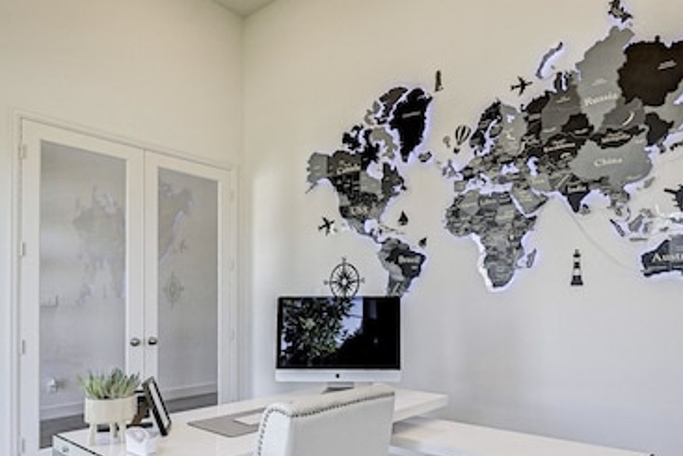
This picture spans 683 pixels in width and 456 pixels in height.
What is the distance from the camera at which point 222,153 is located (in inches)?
182

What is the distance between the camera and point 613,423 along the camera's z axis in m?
2.50

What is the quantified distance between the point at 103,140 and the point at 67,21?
80 centimetres

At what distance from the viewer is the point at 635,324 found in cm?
248

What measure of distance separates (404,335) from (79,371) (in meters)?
2.25

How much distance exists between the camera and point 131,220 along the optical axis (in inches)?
155

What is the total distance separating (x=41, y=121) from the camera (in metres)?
3.55

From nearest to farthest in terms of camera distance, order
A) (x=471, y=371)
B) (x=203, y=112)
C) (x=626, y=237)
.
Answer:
(x=626, y=237) → (x=471, y=371) → (x=203, y=112)

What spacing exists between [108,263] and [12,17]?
1647mm

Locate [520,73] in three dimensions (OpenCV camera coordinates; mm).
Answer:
(1047, -883, 3050)

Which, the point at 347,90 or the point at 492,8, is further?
the point at 347,90

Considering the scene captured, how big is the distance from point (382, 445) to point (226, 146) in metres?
3.48

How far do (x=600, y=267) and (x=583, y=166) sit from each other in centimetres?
54

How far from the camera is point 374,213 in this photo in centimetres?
369

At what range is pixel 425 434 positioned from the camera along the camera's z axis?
2139 millimetres

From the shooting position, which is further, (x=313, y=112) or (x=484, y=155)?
(x=313, y=112)

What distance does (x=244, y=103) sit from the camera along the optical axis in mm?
4843

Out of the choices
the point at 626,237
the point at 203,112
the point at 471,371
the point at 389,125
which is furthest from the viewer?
the point at 203,112

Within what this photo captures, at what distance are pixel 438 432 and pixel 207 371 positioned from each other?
8.67ft

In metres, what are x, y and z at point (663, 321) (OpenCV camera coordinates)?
(1.58, 0.46, 2.41)

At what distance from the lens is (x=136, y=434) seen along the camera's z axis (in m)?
1.64

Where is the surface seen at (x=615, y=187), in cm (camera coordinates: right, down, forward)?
(141, -20, 262)

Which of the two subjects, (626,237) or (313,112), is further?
(313,112)
